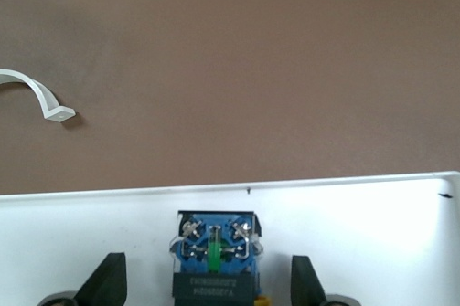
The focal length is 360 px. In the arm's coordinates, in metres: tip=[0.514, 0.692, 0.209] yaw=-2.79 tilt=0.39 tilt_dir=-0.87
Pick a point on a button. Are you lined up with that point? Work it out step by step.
Button: at (214, 265)
Spot straight below the gripper: (211, 268)
Error right in the picture ≈ 0.005 m
Error up in the picture ≈ 0.003 m
Picture right, in the arm's axes = (cos(yaw), sin(yaw)) = (cos(-2.79), sin(-2.79)) = (-0.939, -0.344)
Picture up, in the arm's axes = (-sin(yaw), cos(yaw)) = (0.344, -0.939)
Move = error right × picture right + error up × picture up = 0.005 × (-0.939, -0.344) + 0.003 × (0.344, -0.939) = (-0.004, -0.005) m
New position = tip + move = (0.514, 0.692) + (-0.004, -0.005) = (0.510, 0.687) m
Distance to move = √((-0.004)² + (-0.005)²) = 0.006 m
Lined up (within 0.02 m)? 0.006 < 0.02, so yes
